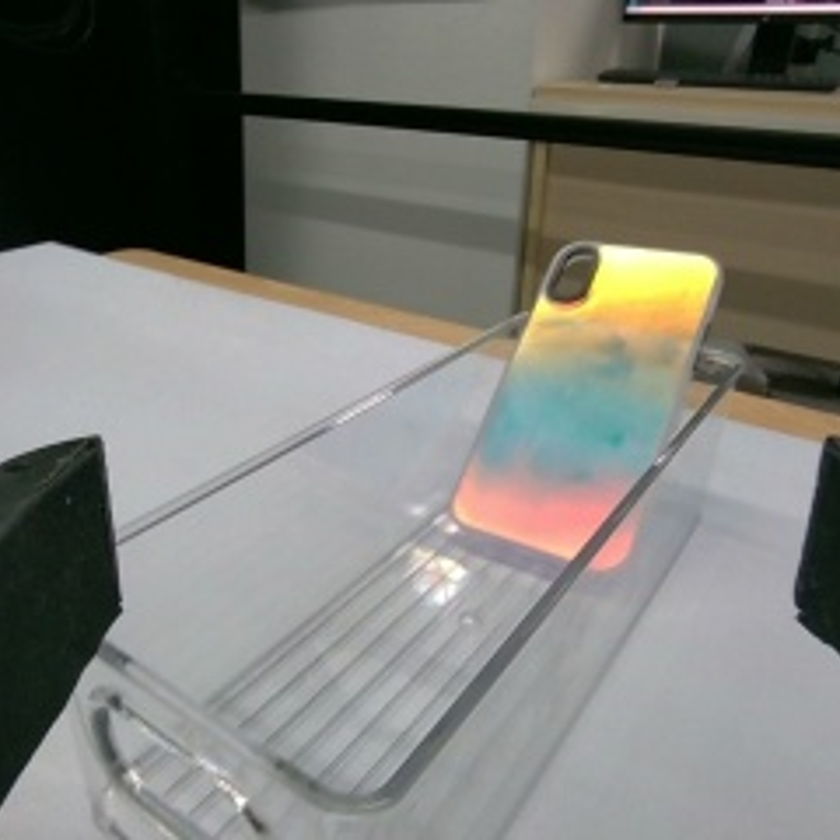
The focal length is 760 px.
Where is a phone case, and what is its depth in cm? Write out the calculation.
Position in the image: (586, 404)
Edge pixels: (529, 546), (649, 251)
Span in pixels = √((649 - 529)² + (546 - 251)²) = 318 px
Real span ≈ 13.7 cm
Distance from the camera = focal length × real span / span in pixels = 760 × 13.7 / 318 = 32.7 cm
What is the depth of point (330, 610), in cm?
26.7
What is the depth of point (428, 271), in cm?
169.2
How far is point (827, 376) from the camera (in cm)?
184.9
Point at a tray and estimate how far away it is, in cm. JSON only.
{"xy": [341, 680], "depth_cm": 23.8}
